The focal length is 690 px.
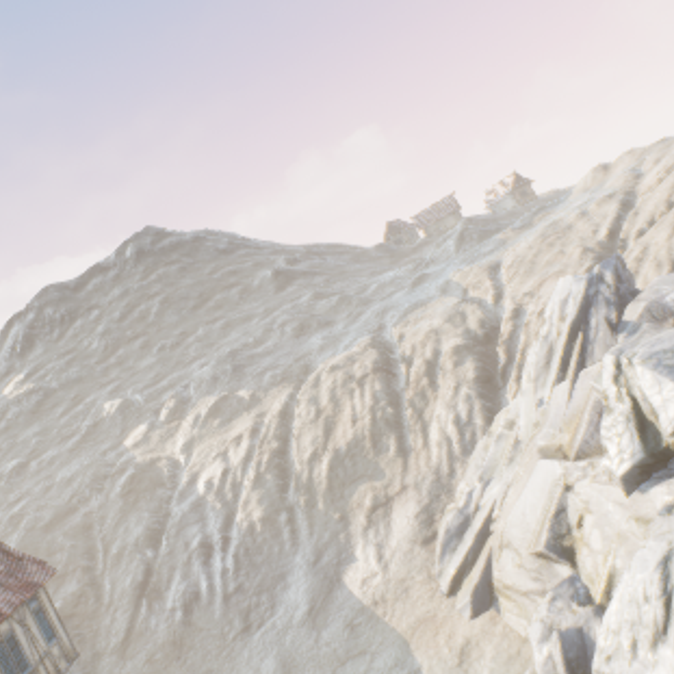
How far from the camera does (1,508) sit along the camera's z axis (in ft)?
214

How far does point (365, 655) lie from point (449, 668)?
5083 millimetres

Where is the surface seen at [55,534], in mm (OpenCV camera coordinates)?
(-24297, 17089, 55453)

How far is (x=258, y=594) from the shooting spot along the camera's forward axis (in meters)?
41.4

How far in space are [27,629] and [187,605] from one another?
22.8 meters

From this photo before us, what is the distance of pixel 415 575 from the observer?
37209 mm

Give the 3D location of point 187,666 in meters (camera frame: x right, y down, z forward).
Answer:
(-8.71, 19.06, 38.26)

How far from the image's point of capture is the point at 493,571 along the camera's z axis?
3326cm

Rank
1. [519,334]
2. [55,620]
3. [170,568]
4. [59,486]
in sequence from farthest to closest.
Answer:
[59,486] → [519,334] → [170,568] → [55,620]

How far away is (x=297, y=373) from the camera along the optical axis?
6700cm

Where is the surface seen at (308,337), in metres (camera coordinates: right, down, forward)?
(-3.74, 0.18, 77.82)

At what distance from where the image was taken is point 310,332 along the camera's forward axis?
78965mm

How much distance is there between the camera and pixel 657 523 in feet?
81.8

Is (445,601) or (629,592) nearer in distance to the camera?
(629,592)

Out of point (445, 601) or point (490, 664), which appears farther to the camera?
point (445, 601)

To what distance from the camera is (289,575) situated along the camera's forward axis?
42.0 metres

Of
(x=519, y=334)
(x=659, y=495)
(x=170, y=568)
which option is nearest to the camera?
(x=659, y=495)

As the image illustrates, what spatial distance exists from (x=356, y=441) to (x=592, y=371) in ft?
67.4

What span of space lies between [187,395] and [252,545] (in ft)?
108

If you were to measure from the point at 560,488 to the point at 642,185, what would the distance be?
35555 mm

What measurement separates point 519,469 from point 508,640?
26.1 feet

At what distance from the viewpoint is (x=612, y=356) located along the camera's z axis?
28.9 meters

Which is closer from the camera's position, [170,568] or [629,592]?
[629,592]
